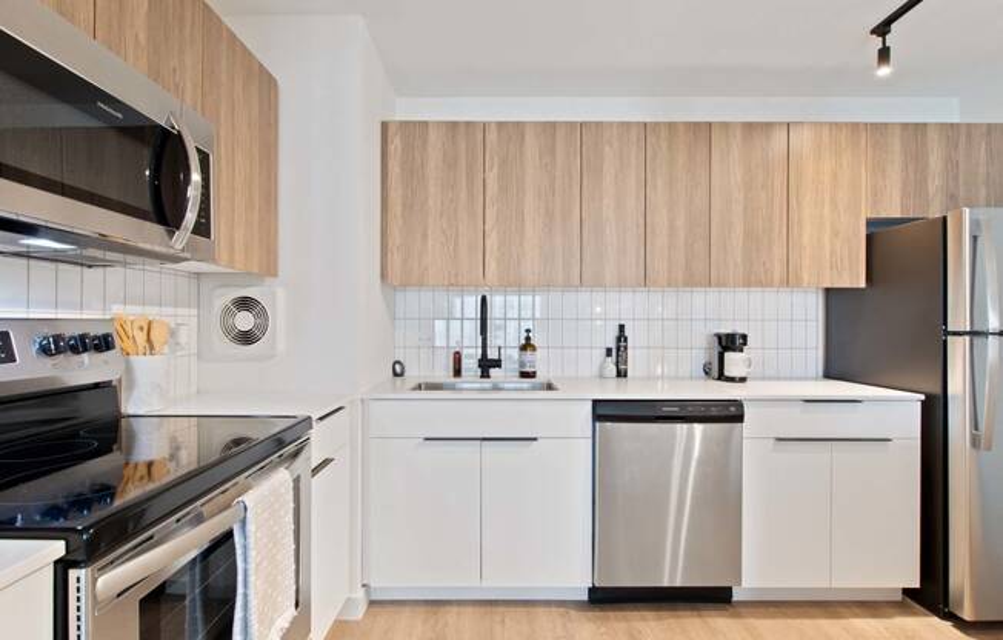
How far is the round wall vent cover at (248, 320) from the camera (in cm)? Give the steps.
Edge pixels: (245, 295), (245, 346)
Physical size parallel to the image plane: about 19.8 cm
Size in the image = 346 - 295 = 51 px
Focal length: about 630 px
Depth = focal length * physical size / size in the image = 630 * 19.8 / 51 = 244.6 cm
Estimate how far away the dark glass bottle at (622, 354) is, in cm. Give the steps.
Edge pixels: (621, 323), (621, 378)
Physical size parallel to the image plane: about 28.2 cm
Size in the image = 378 - 323 = 55 px
Depth = focal length * physical size / size in the image = 630 * 28.2 / 55 = 323.0 cm
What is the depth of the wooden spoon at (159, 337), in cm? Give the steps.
Edge pixels: (159, 319), (159, 354)
Physical size parallel to the image plane: about 10.8 cm
Size in the image = 354 - 319 = 35 px
Depth = focal length * physical size / size in the image = 630 * 10.8 / 35 = 194.4 cm
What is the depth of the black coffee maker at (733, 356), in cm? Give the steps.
Edge pixels: (731, 331), (731, 382)
Physical size parallel to the image plane: about 24.6 cm
Size in the image = 382 - 331 = 51 px
Depth = focal length * physical size / size in the image = 630 * 24.6 / 51 = 303.9 cm
